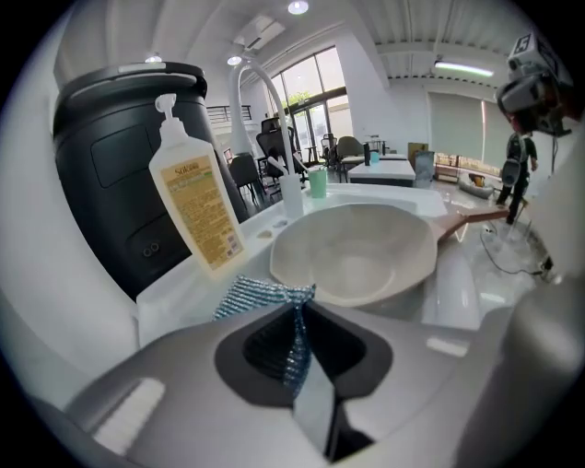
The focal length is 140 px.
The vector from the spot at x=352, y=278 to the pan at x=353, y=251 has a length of 9 cm.
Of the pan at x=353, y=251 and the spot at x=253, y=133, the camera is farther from the spot at x=253, y=133.
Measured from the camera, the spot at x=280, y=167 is 32 cm away.
